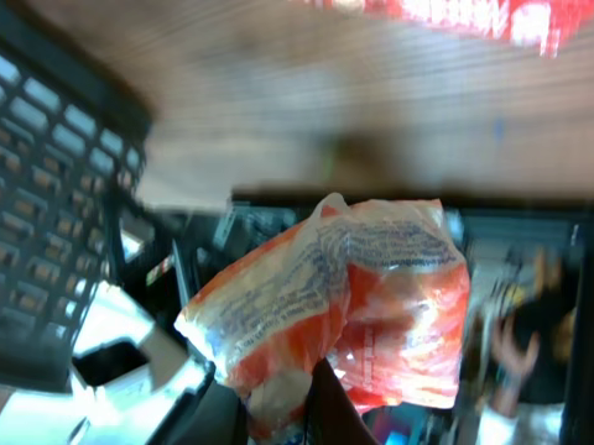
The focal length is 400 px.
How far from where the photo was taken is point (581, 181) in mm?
279

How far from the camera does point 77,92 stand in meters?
0.35

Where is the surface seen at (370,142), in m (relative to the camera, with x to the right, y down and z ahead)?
(0.058, -0.064, 0.324)

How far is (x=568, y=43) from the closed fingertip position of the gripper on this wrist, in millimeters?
207

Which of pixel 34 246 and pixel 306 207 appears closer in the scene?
pixel 34 246

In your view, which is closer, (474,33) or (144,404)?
(474,33)

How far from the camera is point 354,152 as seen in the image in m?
0.34

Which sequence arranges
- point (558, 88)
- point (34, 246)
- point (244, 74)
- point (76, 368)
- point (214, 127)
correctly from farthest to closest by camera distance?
1. point (214, 127)
2. point (34, 246)
3. point (244, 74)
4. point (76, 368)
5. point (558, 88)

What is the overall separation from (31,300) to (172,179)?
11.13 inches

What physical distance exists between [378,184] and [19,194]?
308mm

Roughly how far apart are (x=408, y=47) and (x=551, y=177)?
0.14 m

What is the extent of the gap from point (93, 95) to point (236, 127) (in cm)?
13.8

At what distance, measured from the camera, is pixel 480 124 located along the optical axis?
26.4 centimetres

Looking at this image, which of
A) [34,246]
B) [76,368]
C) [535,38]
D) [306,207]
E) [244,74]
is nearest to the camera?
[535,38]

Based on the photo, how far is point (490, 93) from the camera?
0.784 ft

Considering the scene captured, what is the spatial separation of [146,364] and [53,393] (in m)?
0.13

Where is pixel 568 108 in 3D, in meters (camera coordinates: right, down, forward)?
(0.152, -0.064, 0.229)

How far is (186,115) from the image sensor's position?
388 millimetres

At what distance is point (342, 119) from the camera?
0.31 m

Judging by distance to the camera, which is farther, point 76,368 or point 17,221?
point 17,221

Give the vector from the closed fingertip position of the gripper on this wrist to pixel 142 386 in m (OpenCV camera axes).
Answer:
(-0.095, 0.071, 0.159)

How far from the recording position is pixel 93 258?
360 mm

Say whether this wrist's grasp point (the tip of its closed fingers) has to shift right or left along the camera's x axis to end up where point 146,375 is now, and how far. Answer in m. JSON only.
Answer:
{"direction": "left", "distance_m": 0.094}

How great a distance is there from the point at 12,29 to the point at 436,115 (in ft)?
1.14

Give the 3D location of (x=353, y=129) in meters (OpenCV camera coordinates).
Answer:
(0.043, -0.073, 0.315)

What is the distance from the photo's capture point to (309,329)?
7.8cm

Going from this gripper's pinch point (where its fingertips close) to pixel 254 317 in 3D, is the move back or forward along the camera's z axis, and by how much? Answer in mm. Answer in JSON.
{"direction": "back", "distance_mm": 17}
